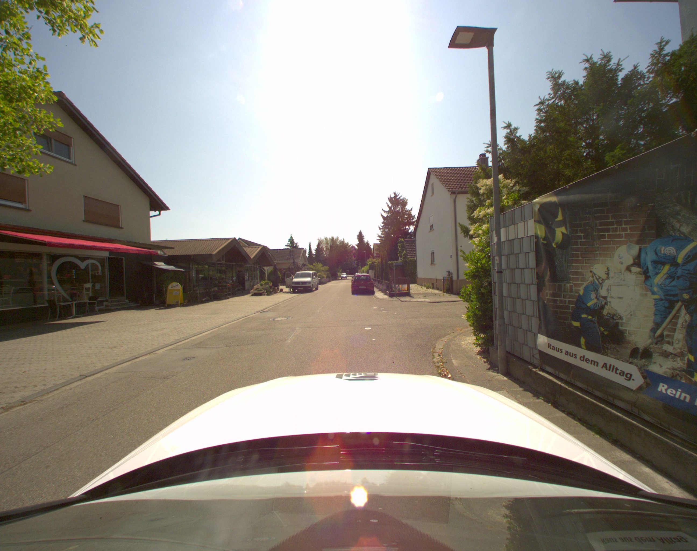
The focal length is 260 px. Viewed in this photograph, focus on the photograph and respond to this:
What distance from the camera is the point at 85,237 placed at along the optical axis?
39.2ft

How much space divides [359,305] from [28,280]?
16056 millimetres

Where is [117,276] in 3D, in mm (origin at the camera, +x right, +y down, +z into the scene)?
(-13256, 132, 14677)

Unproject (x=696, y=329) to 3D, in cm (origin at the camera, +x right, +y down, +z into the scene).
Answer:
(224, 36, 170)

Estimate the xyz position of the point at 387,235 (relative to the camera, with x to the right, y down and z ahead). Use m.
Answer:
(7.55, -8.37, 58.13)

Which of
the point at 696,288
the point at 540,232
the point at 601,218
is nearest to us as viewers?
the point at 696,288

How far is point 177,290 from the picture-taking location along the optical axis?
15.0 metres

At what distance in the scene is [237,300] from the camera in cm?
1784

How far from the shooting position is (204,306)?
14.9m

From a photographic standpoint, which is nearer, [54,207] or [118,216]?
[54,207]

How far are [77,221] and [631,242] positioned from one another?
18569 millimetres

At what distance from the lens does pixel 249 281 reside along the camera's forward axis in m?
26.9

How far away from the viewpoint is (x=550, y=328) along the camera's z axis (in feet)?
9.48

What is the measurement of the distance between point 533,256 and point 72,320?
15860mm

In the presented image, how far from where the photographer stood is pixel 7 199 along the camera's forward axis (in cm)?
996

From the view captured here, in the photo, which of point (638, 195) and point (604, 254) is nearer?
point (638, 195)

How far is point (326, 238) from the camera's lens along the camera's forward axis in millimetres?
71818

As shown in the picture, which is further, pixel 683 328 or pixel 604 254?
pixel 604 254

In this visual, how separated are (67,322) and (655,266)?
51.9 feet

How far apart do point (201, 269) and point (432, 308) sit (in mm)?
20914

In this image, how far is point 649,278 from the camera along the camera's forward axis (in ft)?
6.44

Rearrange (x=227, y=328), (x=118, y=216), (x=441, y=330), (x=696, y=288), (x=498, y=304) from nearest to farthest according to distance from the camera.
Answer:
(x=696, y=288) < (x=498, y=304) < (x=441, y=330) < (x=227, y=328) < (x=118, y=216)

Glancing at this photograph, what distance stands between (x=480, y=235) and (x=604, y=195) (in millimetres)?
2672
